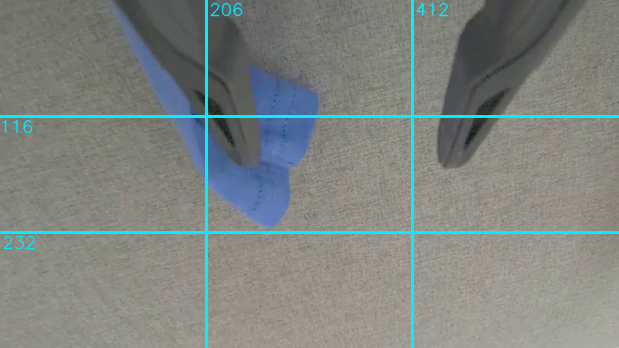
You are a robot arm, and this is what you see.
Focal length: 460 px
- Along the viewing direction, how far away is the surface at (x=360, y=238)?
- 250 mm
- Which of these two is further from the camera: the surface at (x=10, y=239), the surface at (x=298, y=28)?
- the surface at (x=10, y=239)
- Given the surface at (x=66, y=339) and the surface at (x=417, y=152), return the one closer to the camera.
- the surface at (x=417, y=152)
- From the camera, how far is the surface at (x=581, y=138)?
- 230 mm
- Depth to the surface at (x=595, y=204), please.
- 258 mm
